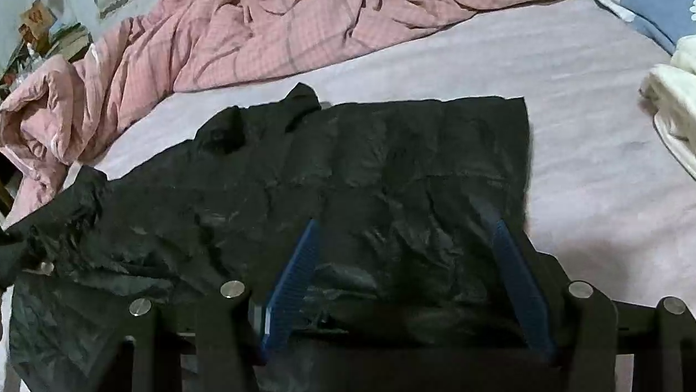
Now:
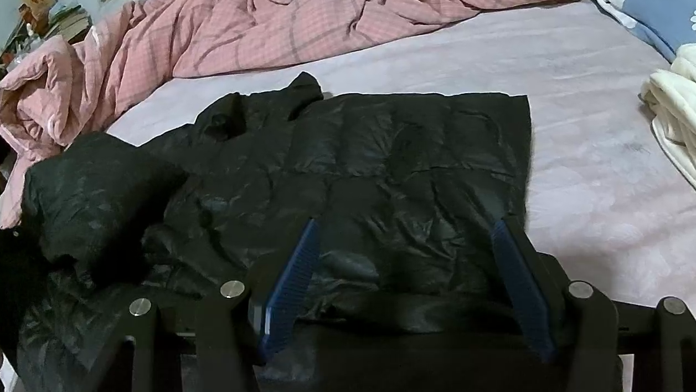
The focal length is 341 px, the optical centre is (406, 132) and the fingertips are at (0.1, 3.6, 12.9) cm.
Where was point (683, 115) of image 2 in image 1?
[685, 110]
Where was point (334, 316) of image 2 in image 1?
[333, 327]
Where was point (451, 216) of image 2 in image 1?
[448, 225]
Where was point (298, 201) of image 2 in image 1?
[296, 215]
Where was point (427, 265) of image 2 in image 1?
[426, 274]
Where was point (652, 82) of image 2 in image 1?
[652, 77]
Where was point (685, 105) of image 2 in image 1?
[687, 99]
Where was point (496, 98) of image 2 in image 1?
[492, 102]
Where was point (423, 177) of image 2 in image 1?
[419, 186]
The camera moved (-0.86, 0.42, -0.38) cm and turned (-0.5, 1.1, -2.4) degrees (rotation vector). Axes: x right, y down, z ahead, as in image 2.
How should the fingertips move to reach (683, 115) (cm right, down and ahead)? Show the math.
Match in image 1: (685, 110)
Lens distortion: too large to triangulate
Depth ≈ 20.1 cm
Right of the camera ≈ 21.7 cm
Down from the camera ≈ -1.4 cm
Offset = (right, down, depth) − fingertips = (21.7, -1.4, 20.1) − (0.1, 3.6, 12.9) = (21.6, -5.0, 7.2) cm
Between the fingers? no
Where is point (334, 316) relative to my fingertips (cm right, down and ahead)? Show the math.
Match in image 1: (333, 327)
Lens distortion: too large to triangulate
Depth ≈ 15.3 cm
Right of the camera ≈ -3.7 cm
Down from the camera ≈ 9.4 cm
Offset = (right, down, depth) − fingertips = (-3.7, 9.4, 15.3) − (0.1, 3.6, 12.9) = (-3.8, 5.8, 2.4) cm
Between the fingers? no
